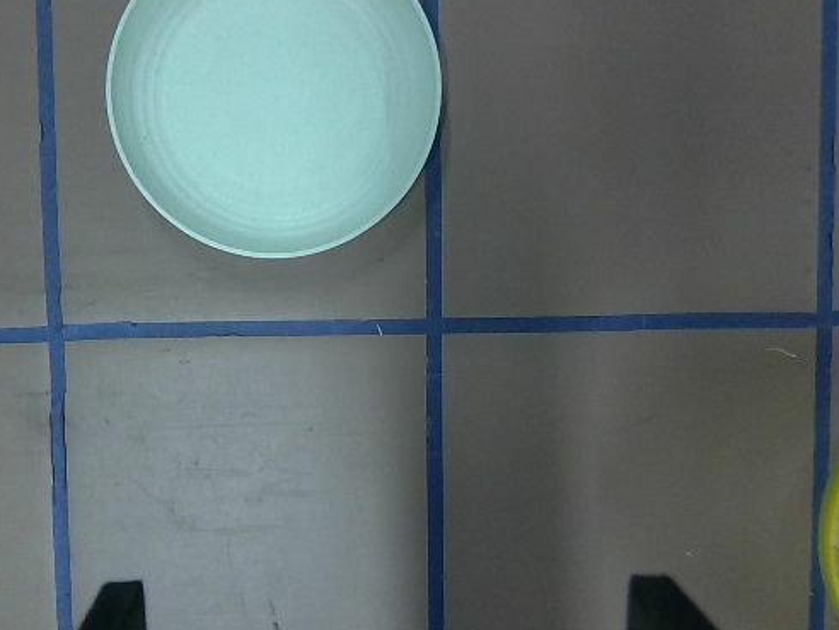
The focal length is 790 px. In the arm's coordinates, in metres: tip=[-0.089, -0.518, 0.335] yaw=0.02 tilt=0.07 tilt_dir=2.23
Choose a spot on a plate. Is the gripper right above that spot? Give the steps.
Plate: at (275, 67)
Spot straight below the gripper: (363, 377)
Gap right in the image ≈ -0.054 m
Gap up in the image ≈ 0.194 m
Image right, in the arm's axes = (cos(yaw), sin(yaw)) = (cos(0.02), sin(0.02)) = (1.000, 0.020)
Image up, in the arm's axes = (-sin(yaw), cos(yaw)) = (-0.020, 1.000)
Move = gap right × image right + gap up × image up = -0.054 × (1.000, 0.020) + 0.194 × (-0.020, 1.000) = (-0.058, 0.193) m
New position = tip + move = (-0.089, -0.518) + (-0.058, 0.193) = (-0.147, -0.325) m
Length of the move = √((-0.058)² + 0.193²) = 0.202 m
Lined up (within 0.02 m)? 0.202 ≥ 0.02, so no
